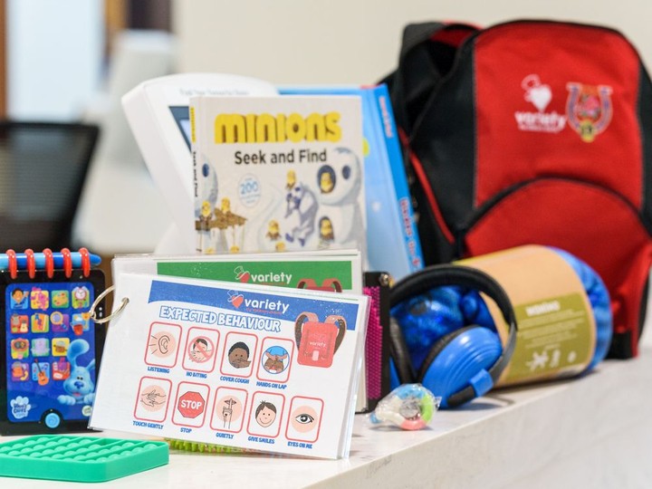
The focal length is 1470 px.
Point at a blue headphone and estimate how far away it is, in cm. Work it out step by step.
Location: (456, 349)
Edge pixels: (445, 265), (462, 403)
Size in the image = sqrt((462 - 445)**2 + (403 - 265)**2) = 139 px
True size ~ 13.3 cm
Depth = focal length * true size / size in the image = 1470 * 13.3 / 139 = 140.7 cm
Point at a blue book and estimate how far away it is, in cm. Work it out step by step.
Location: (380, 182)
Edge pixels: (355, 86), (406, 274)
Size in the image = sqrt((406 - 355)**2 + (274 - 86)**2) = 195 px
True size ~ 21.4 cm
Depth = focal length * true size / size in the image = 1470 * 21.4 / 195 = 161.3 cm
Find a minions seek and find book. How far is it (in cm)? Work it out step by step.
Location: (277, 173)
Edge pixels: (194, 164), (362, 182)
Size in the image = sqrt((362 - 194)**2 + (182 - 164)**2) = 169 px
True size ~ 16.3 cm
Depth = focal length * true size / size in the image = 1470 * 16.3 / 169 = 141.8 cm
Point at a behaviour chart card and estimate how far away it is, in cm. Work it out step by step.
Location: (234, 366)
Edge pixels: (103, 355), (356, 374)
Size in the image = sqrt((356 - 103)**2 + (374 - 355)**2) = 254 px
True size ~ 20.9 cm
Depth = focal length * true size / size in the image = 1470 * 20.9 / 254 = 121.0 cm
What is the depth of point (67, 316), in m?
1.271
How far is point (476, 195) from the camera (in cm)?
169.8
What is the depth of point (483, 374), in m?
1.403
